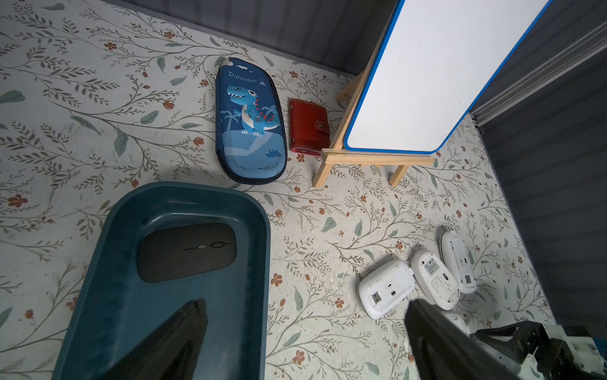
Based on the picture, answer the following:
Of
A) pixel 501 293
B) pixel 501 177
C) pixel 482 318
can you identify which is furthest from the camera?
pixel 501 177

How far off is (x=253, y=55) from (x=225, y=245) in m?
0.366

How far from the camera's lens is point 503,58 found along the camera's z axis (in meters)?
0.297

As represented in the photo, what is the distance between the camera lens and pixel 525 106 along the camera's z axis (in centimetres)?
62.8

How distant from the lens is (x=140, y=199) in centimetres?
23.9

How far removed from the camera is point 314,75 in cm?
48.5

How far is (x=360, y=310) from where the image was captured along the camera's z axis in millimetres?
334

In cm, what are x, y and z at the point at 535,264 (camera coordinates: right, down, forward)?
(63.6, 19.1, 58.1)

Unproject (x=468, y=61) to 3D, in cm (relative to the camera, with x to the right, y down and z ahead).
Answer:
(22.1, -16.1, 28.5)

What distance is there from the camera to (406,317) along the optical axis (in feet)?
0.316

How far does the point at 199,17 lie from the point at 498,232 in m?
0.822

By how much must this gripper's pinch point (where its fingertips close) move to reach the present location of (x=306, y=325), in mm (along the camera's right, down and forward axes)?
(4, 128, 203)

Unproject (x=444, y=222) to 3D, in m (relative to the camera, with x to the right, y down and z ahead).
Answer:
(0.315, 0.067, 0.473)

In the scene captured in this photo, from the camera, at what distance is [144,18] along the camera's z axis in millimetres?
379

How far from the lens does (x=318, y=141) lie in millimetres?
401

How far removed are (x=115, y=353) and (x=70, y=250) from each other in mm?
119

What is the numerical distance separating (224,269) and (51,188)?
22.2cm

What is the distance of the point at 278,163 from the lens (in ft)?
1.084

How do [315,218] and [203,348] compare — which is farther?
[315,218]

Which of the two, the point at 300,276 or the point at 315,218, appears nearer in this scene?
the point at 300,276

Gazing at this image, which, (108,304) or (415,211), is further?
(415,211)

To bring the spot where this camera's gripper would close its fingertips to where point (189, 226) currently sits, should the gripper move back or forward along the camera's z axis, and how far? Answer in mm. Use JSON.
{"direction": "forward", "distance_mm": 174}

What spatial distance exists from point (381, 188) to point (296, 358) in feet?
1.034

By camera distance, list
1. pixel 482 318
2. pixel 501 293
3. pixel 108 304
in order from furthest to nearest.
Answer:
pixel 501 293, pixel 482 318, pixel 108 304

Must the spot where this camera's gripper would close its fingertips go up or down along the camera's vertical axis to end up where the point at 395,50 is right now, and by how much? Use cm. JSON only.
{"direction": "up", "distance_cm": 20.1}

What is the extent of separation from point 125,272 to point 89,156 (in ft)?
0.509

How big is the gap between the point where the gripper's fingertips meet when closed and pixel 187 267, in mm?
214
